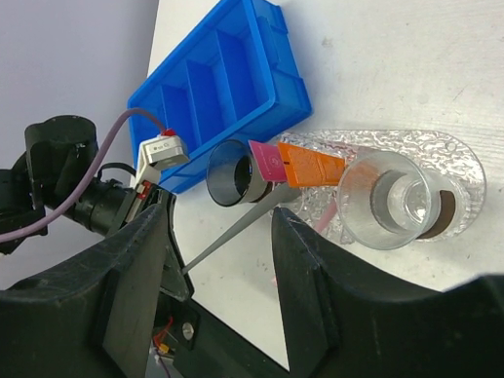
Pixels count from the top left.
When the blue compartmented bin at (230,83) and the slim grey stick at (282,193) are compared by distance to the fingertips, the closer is the slim grey stick.
